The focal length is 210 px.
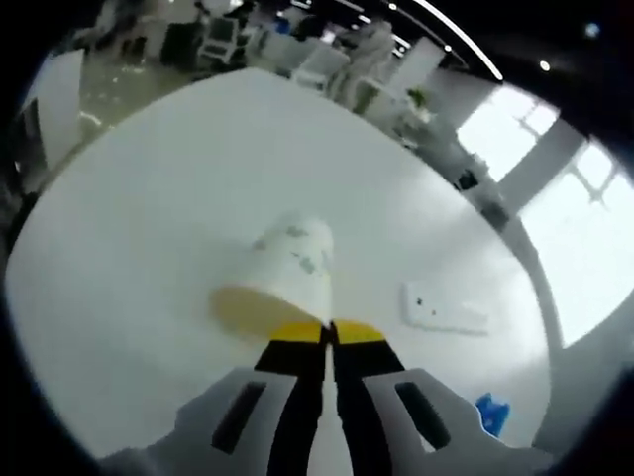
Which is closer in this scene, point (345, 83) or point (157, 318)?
point (157, 318)

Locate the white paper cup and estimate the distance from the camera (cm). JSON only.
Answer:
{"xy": [288, 273], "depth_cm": 10.7}

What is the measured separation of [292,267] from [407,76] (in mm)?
5310

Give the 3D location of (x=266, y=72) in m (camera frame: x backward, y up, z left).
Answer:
(-0.472, 0.478, 0.173)

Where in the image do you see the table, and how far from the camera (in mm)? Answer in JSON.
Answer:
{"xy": [149, 248], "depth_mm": 120}

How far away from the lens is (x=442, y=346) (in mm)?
213

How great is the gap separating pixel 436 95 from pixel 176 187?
5.673 metres

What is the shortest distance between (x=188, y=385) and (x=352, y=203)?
0.267 m

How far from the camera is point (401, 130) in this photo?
236.0 cm

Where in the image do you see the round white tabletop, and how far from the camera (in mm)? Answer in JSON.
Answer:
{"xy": [178, 197], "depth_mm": 156}

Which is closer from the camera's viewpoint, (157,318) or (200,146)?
(157,318)

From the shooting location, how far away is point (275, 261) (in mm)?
111

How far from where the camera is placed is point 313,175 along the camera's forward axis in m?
0.271

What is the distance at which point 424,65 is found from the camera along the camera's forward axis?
3.251m

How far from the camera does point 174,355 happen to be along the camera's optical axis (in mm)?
93

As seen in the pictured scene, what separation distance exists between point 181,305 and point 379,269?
0.202 m

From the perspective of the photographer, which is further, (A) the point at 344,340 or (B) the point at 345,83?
(B) the point at 345,83

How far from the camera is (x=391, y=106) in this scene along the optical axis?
6.992 feet

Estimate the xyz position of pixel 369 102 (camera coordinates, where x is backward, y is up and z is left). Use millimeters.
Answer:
(-2151, 1585, -528)

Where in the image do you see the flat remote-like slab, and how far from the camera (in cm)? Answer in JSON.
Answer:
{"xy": [447, 308], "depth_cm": 26.1}

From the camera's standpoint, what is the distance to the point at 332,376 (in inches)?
5.41
